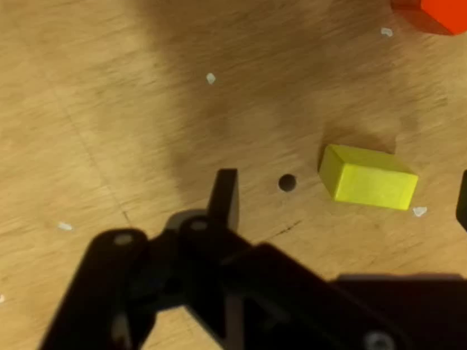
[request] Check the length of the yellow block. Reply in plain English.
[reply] About 4.5 centimetres.
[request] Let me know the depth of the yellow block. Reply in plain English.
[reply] The depth is 18.0 centimetres.
